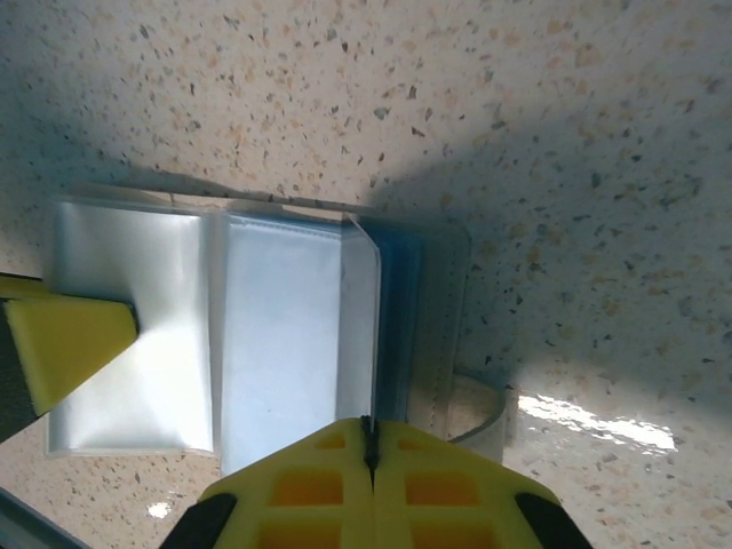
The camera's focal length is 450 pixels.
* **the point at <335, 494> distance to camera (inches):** 2.8
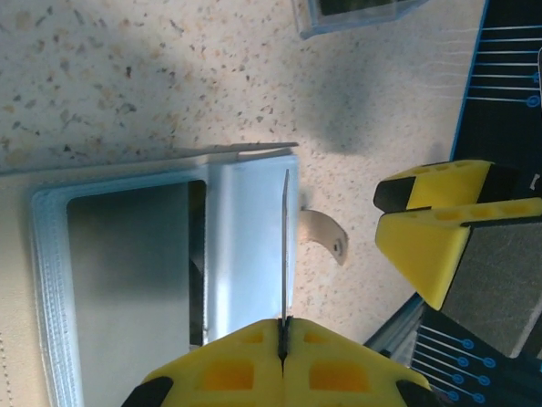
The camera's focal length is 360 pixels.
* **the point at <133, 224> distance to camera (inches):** 5.0
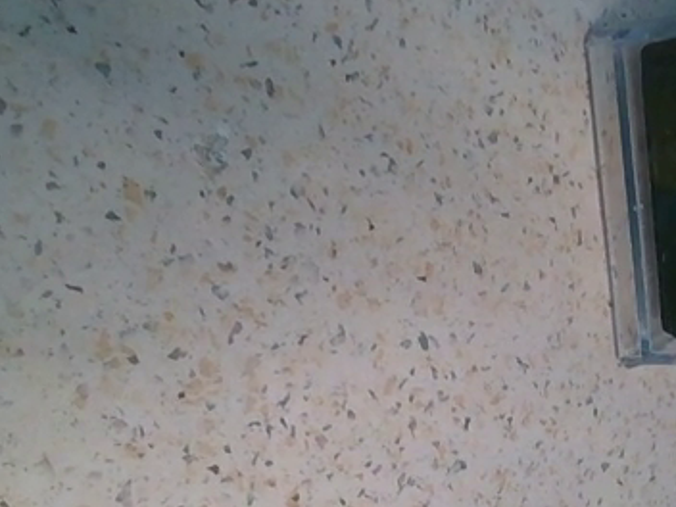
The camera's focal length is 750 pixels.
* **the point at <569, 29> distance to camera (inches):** 8.6
